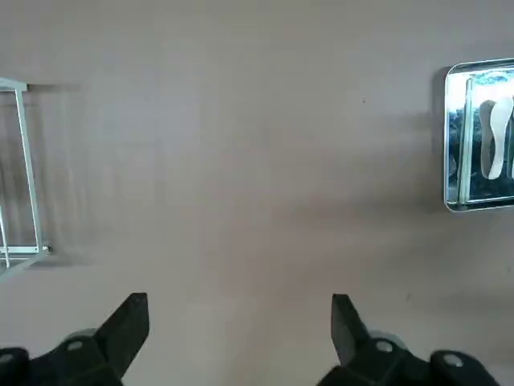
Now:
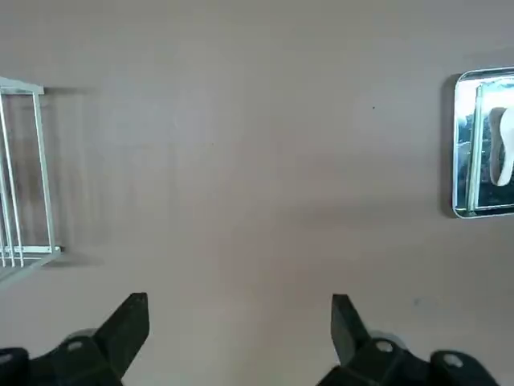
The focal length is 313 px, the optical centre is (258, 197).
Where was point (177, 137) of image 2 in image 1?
[164, 134]
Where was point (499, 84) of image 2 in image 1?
[489, 76]
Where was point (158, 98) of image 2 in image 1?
[145, 94]
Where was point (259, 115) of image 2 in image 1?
[248, 110]
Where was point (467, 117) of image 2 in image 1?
[458, 111]
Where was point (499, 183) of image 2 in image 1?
[489, 176]
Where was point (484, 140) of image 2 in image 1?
[475, 133]
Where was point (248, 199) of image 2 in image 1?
[238, 196]
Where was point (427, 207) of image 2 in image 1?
[419, 201]
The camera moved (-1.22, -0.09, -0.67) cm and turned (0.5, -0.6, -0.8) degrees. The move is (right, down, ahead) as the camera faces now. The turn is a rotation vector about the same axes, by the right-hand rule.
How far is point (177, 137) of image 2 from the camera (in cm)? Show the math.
Same point in image 1: (164, 134)
Lens distortion: small
With the camera's turn undone = (164, 134) rotated by (-0.5, 0.6, 0.8) degrees = (169, 136)
Disparity in x = 169 − 177 = -8 px, too small to triangulate
Depth by eye ≈ 57.1 cm
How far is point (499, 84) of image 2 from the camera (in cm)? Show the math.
Same point in image 1: (489, 76)
Lens distortion: small
With the camera's turn undone = (489, 76) rotated by (-0.5, 0.6, 0.8) degrees = (495, 81)
Disparity in x = 495 − 499 = -4 px, too small to triangulate
Depth by eye ≈ 55.3 cm
